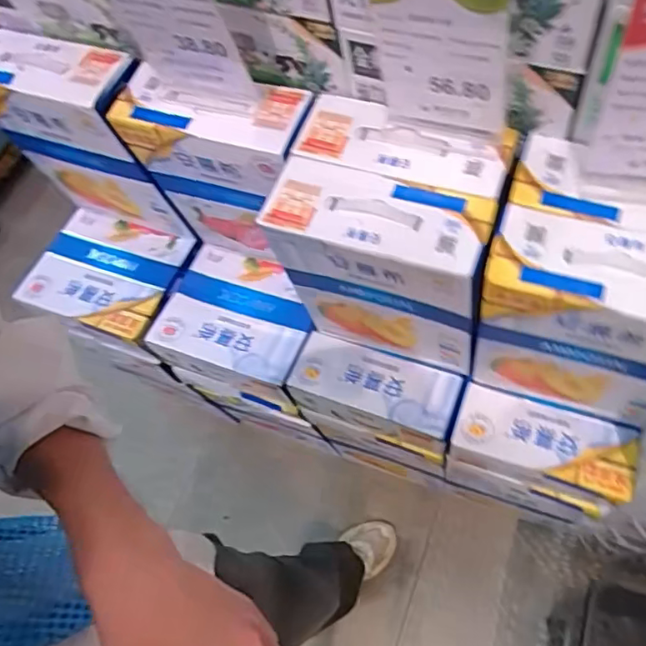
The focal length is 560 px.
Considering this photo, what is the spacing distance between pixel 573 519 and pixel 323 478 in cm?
59.8

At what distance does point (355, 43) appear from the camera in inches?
26.13

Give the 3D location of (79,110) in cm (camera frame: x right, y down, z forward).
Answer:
(-33.6, -30.0, 85.5)

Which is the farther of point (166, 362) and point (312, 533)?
point (312, 533)

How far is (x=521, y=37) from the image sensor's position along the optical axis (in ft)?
1.829

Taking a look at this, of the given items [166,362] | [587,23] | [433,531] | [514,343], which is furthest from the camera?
[433,531]

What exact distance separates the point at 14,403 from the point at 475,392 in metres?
0.641

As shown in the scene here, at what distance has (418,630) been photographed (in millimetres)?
1223

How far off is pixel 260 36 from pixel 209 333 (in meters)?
0.495

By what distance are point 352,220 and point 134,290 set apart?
576 millimetres

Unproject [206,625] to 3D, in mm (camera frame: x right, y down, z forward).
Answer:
(-62, 167, 317)

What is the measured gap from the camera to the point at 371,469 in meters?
1.350

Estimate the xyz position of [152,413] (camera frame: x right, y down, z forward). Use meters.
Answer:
(-0.415, 0.231, 1.476)

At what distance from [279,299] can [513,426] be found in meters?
0.464

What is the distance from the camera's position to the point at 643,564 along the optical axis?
1086mm

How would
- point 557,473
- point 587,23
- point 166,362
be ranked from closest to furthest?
point 587,23 → point 557,473 → point 166,362

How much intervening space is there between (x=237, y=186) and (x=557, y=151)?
1.493 ft

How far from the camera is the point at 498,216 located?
2.014ft

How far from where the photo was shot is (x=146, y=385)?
150.3 centimetres

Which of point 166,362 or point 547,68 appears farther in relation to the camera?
point 166,362

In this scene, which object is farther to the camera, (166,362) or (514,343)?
(166,362)

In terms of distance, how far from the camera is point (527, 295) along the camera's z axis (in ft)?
1.872

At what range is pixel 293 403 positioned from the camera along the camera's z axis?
1.004 metres
